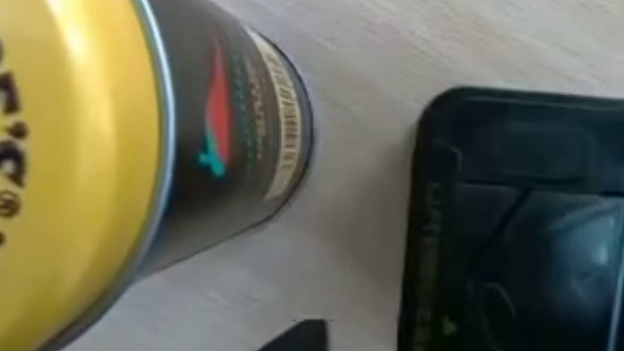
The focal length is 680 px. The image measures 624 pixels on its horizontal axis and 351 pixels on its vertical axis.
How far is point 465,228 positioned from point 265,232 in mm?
85

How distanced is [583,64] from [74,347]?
0.267 meters

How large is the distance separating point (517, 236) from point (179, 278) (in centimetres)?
10.3

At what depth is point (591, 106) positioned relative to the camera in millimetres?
82

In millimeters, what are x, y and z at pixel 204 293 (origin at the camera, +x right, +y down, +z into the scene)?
(-25, 28, 166)

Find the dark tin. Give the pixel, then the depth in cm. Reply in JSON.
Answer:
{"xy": [530, 314], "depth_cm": 8.2}

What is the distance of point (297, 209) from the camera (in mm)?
161

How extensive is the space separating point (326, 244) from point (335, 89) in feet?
0.118

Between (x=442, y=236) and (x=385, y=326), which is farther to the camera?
(x=385, y=326)

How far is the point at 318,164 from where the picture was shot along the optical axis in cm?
16.0

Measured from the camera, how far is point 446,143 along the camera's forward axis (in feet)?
0.277

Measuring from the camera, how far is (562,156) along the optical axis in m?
0.081

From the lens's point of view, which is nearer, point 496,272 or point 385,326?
point 496,272

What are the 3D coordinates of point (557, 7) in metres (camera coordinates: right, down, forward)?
(0.056, -0.038, 0.151)

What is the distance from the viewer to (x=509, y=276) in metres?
0.082

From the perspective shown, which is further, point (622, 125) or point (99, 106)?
point (622, 125)

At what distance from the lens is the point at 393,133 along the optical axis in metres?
0.157

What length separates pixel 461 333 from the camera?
84 millimetres
